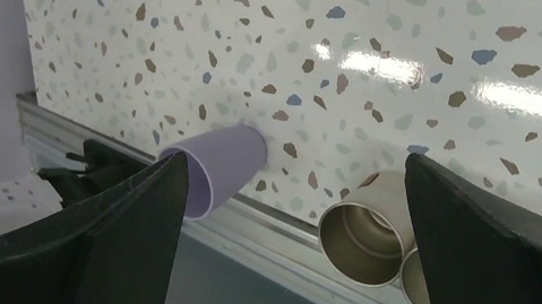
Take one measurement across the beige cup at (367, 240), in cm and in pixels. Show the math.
Real span ~ 8.2 cm
Edge pixels: (358, 189), (375, 284)
Span in the image = sqrt((375 - 358)**2 + (284 - 189)**2) = 97 px
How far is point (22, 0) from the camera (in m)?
0.723
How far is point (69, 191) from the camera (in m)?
0.542
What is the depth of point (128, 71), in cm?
59.7
